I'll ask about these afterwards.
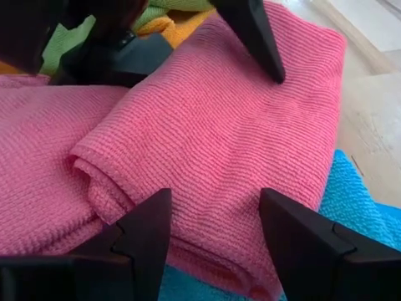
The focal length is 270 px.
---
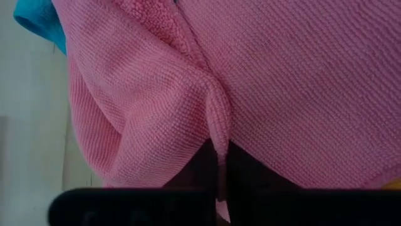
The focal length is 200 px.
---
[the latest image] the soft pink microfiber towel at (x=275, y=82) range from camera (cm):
9.7
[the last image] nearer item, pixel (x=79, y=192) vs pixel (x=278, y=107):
pixel (x=79, y=192)
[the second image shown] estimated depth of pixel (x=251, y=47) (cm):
9.7
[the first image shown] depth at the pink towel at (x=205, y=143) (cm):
11.6
